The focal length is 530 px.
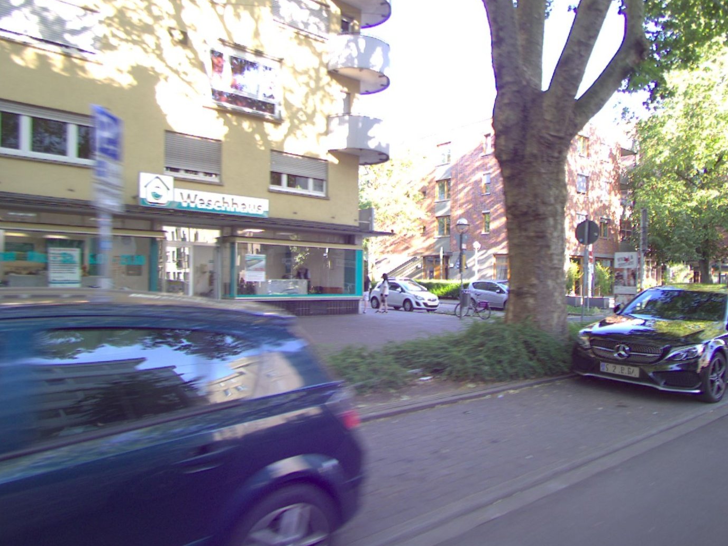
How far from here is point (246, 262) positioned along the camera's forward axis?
16.7 metres

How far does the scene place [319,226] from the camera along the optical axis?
17.7 metres

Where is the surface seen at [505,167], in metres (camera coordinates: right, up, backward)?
(2.25, 1.62, -8.40)

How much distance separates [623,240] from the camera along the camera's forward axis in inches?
1770

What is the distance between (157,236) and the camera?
15.3 m

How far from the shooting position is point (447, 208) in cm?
4429

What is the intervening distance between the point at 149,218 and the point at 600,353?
12.7m

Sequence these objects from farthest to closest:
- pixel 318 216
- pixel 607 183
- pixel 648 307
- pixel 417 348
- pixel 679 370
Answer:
pixel 607 183, pixel 318 216, pixel 648 307, pixel 417 348, pixel 679 370

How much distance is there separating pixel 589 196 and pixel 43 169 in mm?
38377

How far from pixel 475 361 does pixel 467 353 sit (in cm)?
28

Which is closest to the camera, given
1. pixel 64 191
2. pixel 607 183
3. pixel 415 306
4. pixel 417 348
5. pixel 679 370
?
pixel 679 370

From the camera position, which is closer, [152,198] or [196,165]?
[152,198]

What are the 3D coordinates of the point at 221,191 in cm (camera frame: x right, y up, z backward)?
(-422, 234, -1562)

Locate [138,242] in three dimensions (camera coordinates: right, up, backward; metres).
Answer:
(-8.02, 1.03, -18.67)

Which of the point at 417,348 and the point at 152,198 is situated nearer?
the point at 417,348

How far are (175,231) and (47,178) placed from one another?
5.96 metres

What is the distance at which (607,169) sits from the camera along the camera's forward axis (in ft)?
142

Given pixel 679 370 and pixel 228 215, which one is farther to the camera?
pixel 228 215

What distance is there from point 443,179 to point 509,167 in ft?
142

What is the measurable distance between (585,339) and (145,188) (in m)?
11.6

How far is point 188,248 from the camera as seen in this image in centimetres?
1997

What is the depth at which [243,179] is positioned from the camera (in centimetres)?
1693

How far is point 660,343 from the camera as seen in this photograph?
21.9ft
